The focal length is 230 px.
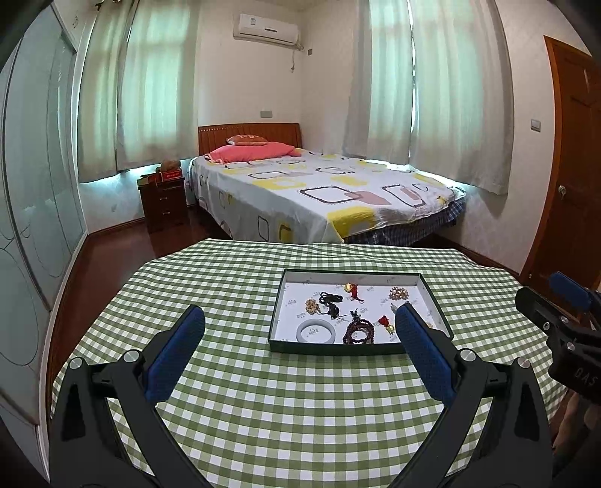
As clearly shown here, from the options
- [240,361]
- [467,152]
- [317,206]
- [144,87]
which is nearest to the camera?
[240,361]

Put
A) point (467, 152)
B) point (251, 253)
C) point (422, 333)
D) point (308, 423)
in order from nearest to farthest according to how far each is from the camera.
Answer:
point (422, 333) → point (308, 423) → point (251, 253) → point (467, 152)

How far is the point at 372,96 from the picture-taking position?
1.774 m

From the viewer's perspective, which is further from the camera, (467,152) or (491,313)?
(467,152)

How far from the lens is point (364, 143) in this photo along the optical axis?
206.3cm

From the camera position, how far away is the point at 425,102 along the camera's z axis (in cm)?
144.3

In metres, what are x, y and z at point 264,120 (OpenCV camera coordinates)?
(-0.464, -1.531, 2.607)

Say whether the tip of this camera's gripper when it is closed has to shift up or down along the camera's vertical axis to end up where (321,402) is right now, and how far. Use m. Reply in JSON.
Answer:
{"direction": "down", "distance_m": 0.197}

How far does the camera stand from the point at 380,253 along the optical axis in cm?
70.5

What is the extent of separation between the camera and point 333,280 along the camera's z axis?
0.528m

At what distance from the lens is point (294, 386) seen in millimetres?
300

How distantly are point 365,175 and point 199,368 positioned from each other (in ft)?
4.843

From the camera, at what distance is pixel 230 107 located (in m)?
2.286

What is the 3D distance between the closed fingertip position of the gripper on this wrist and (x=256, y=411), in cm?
24.8

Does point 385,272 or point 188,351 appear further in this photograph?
point 385,272

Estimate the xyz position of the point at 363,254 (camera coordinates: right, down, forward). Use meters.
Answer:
(0.193, 0.037, 0.698)

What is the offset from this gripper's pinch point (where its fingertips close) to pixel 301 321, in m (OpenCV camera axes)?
(0.002, 0.117, 0.296)

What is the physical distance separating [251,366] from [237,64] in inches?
117.47

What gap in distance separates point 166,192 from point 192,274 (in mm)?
1734

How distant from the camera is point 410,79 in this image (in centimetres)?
146.4

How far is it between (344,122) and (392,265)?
220.4cm

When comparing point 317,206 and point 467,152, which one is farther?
point 467,152

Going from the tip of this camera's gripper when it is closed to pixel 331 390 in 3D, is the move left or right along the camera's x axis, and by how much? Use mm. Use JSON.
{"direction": "right", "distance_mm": 46}

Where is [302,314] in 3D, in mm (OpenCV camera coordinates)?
(4, 142, 443)

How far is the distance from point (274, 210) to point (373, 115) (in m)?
1.586

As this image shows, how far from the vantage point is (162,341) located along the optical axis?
0.247ft

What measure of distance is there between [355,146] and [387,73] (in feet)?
2.775
